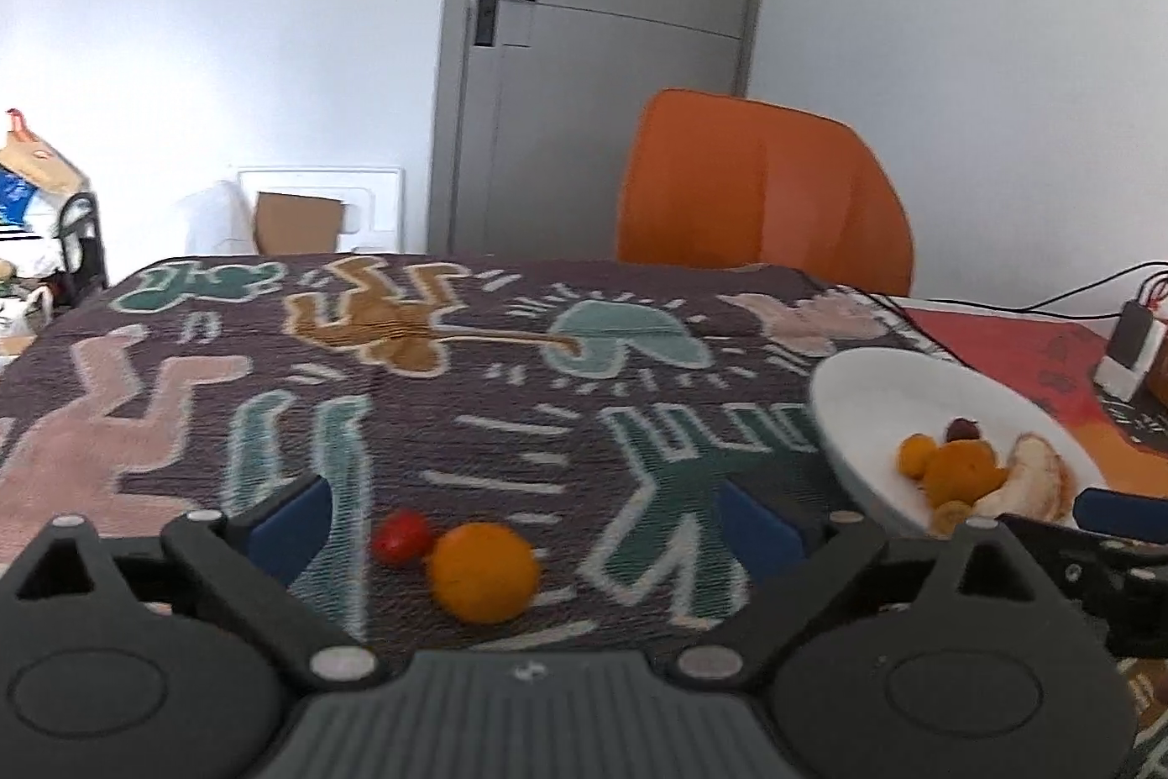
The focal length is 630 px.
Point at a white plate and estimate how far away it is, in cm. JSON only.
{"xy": [872, 398], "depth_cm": 33.6}
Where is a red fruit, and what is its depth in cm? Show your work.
Location: (401, 539)
Edge pixels: (386, 518), (415, 561)
Span in the image = sqrt((415 - 386)^2 + (561 - 518)^2) = 52 px
Actual span ≈ 1.9 cm
Distance = focal length * actual span / span in the image = 630 * 1.9 / 52 = 23.0 cm
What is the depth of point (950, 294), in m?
0.97
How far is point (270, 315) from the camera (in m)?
0.39
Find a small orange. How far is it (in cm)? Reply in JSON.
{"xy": [481, 565], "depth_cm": 19.8}
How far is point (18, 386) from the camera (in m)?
0.28
